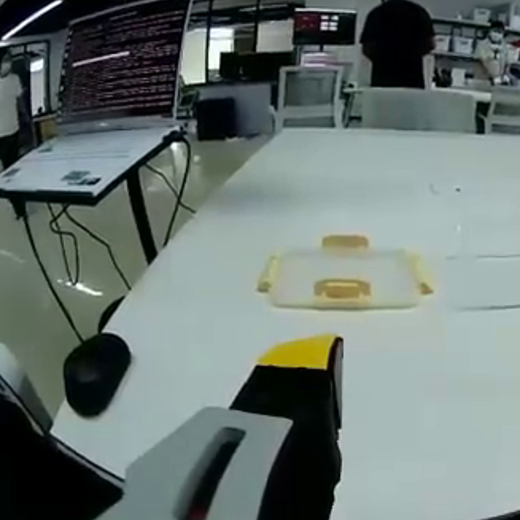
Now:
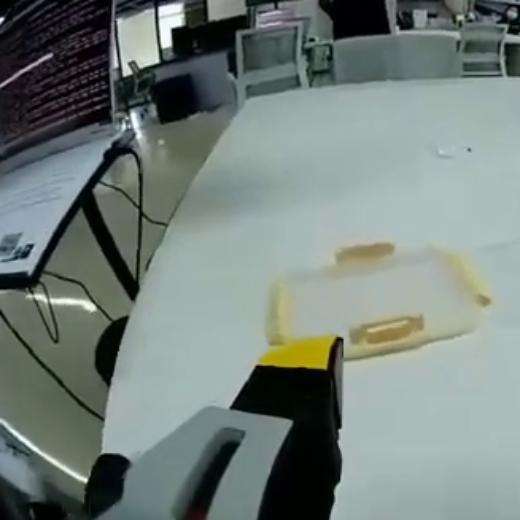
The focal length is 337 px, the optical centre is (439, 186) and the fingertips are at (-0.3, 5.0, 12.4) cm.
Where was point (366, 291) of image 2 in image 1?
[338, 267]
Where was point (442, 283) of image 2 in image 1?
[399, 274]
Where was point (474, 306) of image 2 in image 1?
[417, 292]
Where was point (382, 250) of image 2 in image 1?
[358, 242]
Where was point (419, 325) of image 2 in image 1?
[366, 290]
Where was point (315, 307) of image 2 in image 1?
[298, 272]
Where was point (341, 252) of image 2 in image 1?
[326, 237]
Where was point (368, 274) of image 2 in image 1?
[344, 257]
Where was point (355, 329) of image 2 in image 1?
[317, 282]
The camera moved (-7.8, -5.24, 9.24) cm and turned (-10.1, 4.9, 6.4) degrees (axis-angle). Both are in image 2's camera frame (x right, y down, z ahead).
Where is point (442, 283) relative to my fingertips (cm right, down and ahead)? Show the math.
Same point in image 1: (399, 274)
Lens distortion: small
With the camera's turn undone = (399, 274) rotated by (10.1, -4.9, -6.4) degrees = (378, 219)
Parallax in x = 378 - 442 = -64 px
Pixels from centre = 378 - 439 = -61 px
Depth = (focal length * move right - pixels from centre * move ahead) / parallax = (337 * (-7.8) - (-61) * 9.24) / (-64) = (-2628.6 - (-563.64)) / (-64) = -2064.96 / (-64) = 32.3 cm
Right of the camera ≈ 0.4 cm
Down from the camera ≈ 9.6 cm
From the fingertips = (right, down, depth) - fingertips = (0.4, 9.6, 32.3) - (-0.3, 5.0, 12.4) = (0.7, 4.6, 19.9) cm
Between the fingers? no
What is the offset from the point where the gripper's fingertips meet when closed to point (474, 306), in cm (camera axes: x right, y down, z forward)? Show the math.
Same point in image 1: (417, 292)
Lens distortion: small
With the camera's turn undone = (417, 292) rotated by (10.1, -4.9, -6.4) degrees = (398, 233)
Parallax in x = 398 - 474 = -76 px
Pixels from centre = 398 - 439 = -41 px
Depth = (focal length * move right - pixels from centre * move ahead) / parallax = (337 * (-7.8) - (-41) * 9.24) / (-76) = (-2628.6 - (-378.84)) / (-76) = -2249.76 / (-76) = 29.6 cm
Right of the camera ≈ 3.3 cm
Down from the camera ≈ 11.1 cm
From the fingertips = (right, down, depth) - fingertips = (3.3, 11.1, 29.6) - (-0.3, 5.0, 12.4) = (3.6, 6.1, 17.2) cm
Between the fingers? no
